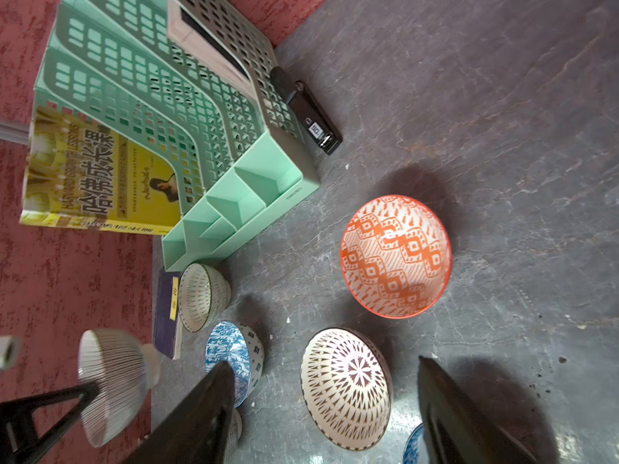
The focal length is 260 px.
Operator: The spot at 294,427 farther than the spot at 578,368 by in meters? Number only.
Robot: 0.182
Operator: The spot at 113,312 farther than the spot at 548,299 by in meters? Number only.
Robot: 0.497
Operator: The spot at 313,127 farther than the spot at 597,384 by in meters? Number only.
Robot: 0.167
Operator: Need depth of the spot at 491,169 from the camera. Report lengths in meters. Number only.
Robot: 0.261
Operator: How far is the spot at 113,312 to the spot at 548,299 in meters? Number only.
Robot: 0.898
